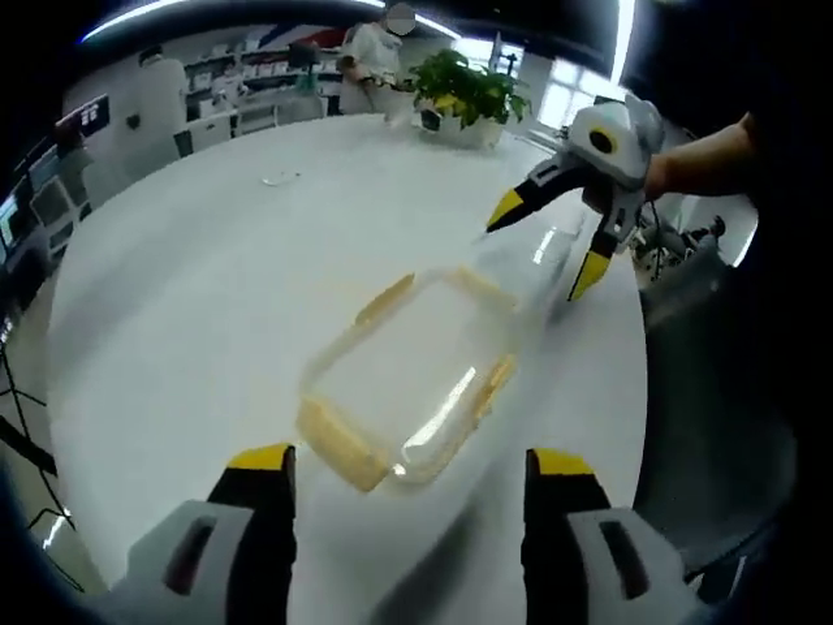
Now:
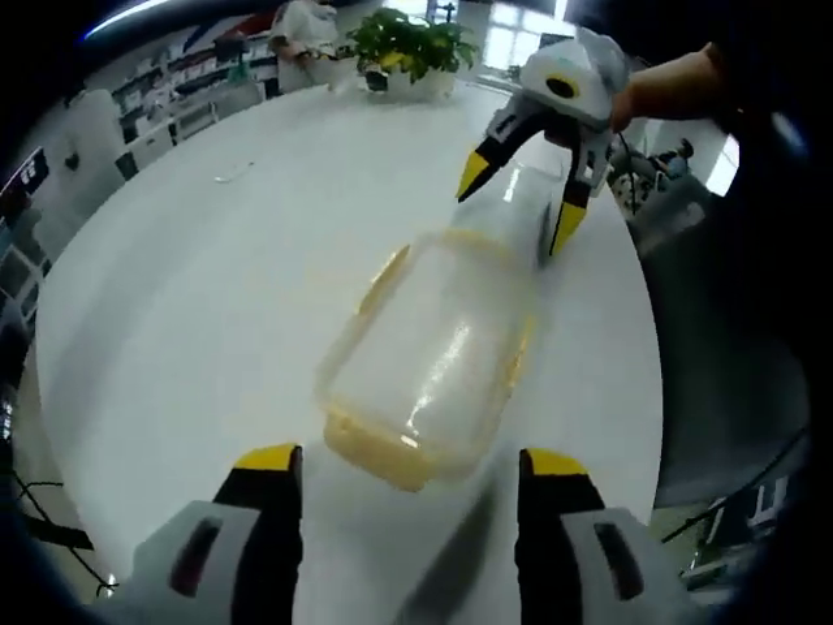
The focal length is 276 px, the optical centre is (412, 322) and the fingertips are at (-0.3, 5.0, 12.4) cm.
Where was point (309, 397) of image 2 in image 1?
[293, 389]
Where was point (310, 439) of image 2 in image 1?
[286, 424]
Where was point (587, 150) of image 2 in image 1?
[619, 207]
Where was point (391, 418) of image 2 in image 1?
[360, 421]
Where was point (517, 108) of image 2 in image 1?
[560, 161]
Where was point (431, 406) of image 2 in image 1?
[404, 423]
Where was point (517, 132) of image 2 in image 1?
[556, 180]
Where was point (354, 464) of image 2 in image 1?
[315, 450]
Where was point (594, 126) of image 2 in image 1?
[627, 186]
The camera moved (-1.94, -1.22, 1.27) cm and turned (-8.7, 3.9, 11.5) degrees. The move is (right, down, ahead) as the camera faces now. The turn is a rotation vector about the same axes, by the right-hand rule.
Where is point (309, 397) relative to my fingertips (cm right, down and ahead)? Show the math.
Match in image 1: (293, 389)
Lens distortion: too large to triangulate
Depth ≈ 15.4 cm
Right of the camera ≈ -6.3 cm
Down from the camera ≈ 4.5 cm
Offset = (right, down, depth) - fingertips = (-6.3, 4.5, 15.4) - (-0.3, 5.0, 12.4) = (-6.0, -0.5, 3.0) cm
Between the fingers? no
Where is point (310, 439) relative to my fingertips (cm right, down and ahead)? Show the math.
Match in image 1: (286, 424)
Lens distortion: too large to triangulate
Depth ≈ 14.1 cm
Right of the camera ≈ -5.9 cm
Down from the camera ≈ 6.7 cm
Offset = (right, down, depth) - fingertips = (-5.9, 6.7, 14.1) - (-0.3, 5.0, 12.4) = (-5.6, 1.7, 1.7) cm
Between the fingers? no
